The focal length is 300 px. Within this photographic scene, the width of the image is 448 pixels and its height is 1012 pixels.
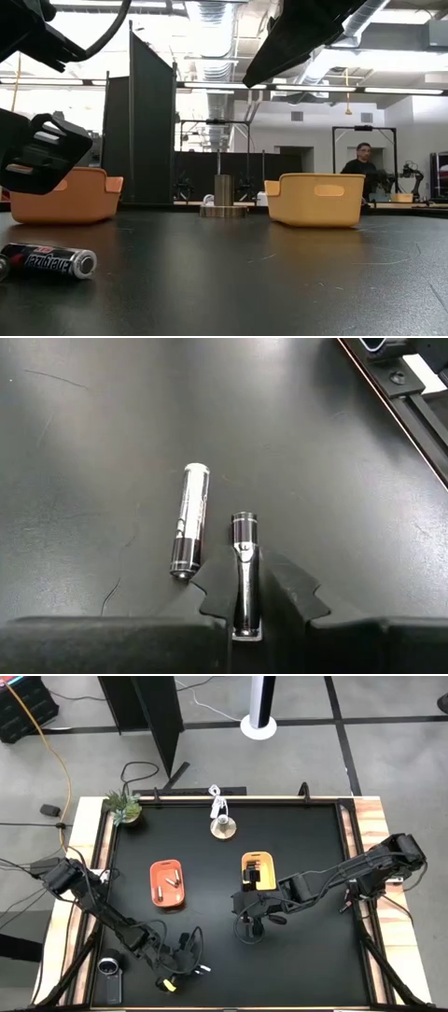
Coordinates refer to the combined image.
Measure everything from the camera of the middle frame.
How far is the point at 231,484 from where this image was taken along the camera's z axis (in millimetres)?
123

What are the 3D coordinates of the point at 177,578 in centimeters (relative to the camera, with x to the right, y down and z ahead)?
(-1.6, 2.5, 10.3)

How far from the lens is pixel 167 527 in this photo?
0.112m

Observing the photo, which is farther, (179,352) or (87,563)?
(179,352)

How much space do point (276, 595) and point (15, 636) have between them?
0.056 meters

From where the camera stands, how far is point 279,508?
0.120 meters

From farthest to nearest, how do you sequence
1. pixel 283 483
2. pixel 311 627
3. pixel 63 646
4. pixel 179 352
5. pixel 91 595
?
pixel 179 352 > pixel 283 483 > pixel 91 595 > pixel 311 627 > pixel 63 646

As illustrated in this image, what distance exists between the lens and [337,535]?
0.117 m

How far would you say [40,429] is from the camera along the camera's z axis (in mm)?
122

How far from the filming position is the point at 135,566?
0.103 metres

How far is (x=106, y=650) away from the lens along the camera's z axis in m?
0.035

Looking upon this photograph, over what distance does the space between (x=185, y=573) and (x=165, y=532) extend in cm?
1.8

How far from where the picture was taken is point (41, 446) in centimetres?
11.9

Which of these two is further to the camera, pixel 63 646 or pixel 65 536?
pixel 65 536

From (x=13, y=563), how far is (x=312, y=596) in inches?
3.74

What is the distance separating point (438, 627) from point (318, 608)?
1.13 inches

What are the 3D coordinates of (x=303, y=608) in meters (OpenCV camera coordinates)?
(0.017, 0.021, 0.063)
